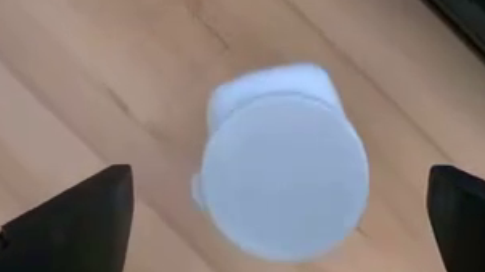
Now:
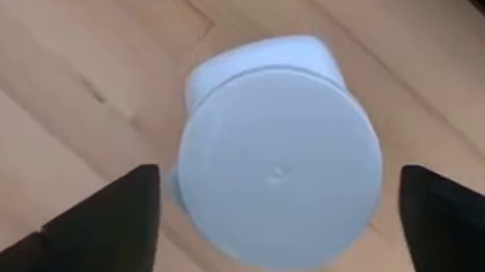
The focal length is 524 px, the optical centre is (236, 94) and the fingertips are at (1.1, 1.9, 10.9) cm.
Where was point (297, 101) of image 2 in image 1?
[303, 123]
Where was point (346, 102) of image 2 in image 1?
[341, 125]
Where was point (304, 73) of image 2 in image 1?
[310, 99]
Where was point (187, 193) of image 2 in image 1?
[210, 198]
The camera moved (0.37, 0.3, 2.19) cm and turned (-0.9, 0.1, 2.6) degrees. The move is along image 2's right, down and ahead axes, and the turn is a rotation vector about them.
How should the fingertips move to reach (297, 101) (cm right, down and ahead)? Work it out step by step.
Same point in image 1: (303, 123)
Lens distortion: small, but the point shifts too little to triangulate reliably
Depth by eye ~ 9.7 cm
Right of the camera = (x - centre x) * depth / focal length = (297 - 236) * 9.7 / 524 = 1.1 cm
Down from the camera = (y - centre y) * depth / focal length = (101 - 94) * 9.7 / 524 = 0.1 cm
Offset = (right, down, depth) - fingertips = (1.1, 0.1, 9.7) - (1.1, 1.9, 10.9) = (0.0, -1.8, -1.2) cm
Is that point where the fingertips would close? no
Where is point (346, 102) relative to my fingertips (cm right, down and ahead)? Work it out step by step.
Same point in image 1: (341, 125)
Lens distortion: small, but the point shifts too little to triangulate reliably
Depth by eye ~ 9.6 cm
Right of the camera = (x - centre x) * depth / focal length = (346 - 236) * 9.6 / 524 = 2.0 cm
Down from the camera = (y - centre y) * depth / focal length = (102 - 94) * 9.6 / 524 = 0.1 cm
Offset = (right, down, depth) - fingertips = (2.0, 0.1, 9.6) - (1.1, 1.9, 10.9) = (0.9, -1.8, -1.3) cm
Is that point where the fingertips would close? no
